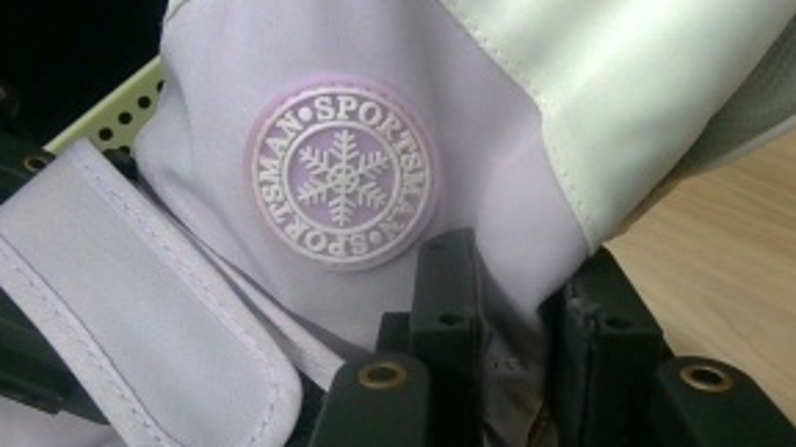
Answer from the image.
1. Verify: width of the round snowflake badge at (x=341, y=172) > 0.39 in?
Yes
